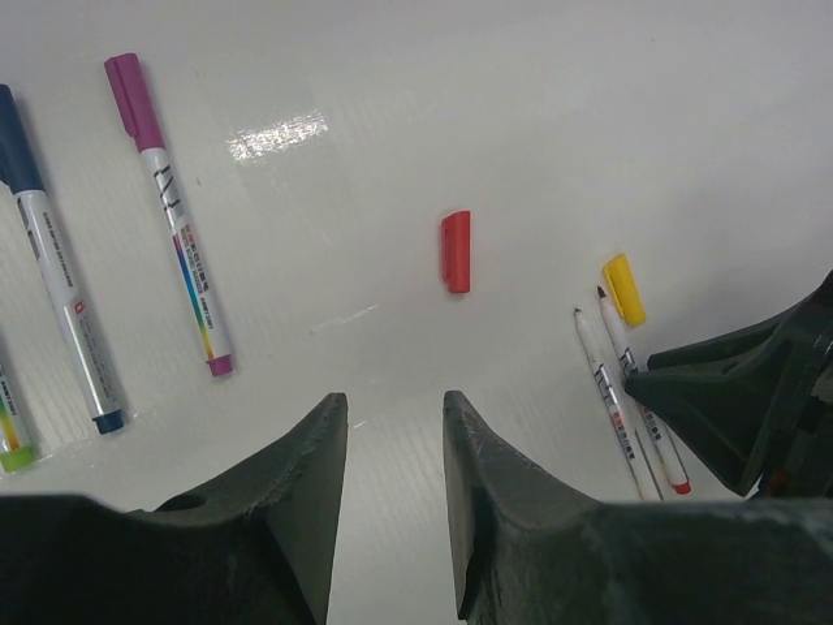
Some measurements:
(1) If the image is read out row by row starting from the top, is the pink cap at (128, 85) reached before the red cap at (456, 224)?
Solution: yes
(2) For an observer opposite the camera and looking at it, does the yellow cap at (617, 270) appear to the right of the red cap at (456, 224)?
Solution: no
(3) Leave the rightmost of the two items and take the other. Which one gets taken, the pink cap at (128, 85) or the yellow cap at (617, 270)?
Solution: the pink cap
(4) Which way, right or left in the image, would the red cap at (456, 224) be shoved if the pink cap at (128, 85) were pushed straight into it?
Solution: right
